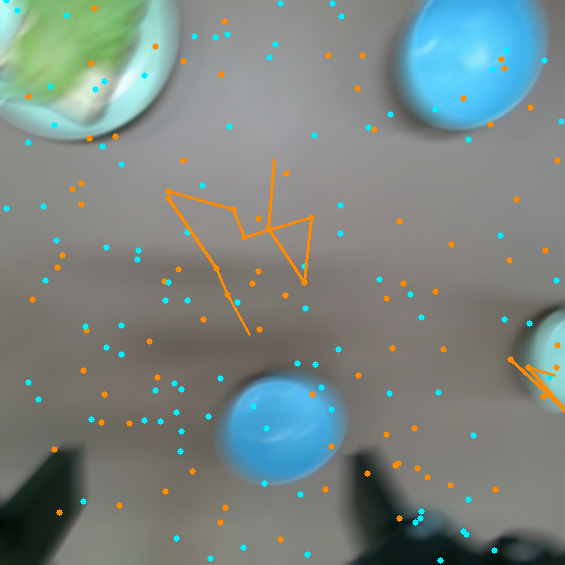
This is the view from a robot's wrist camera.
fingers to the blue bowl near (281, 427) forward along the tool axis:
391 millimetres.
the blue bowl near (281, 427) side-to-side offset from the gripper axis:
Right: 55 millimetres.
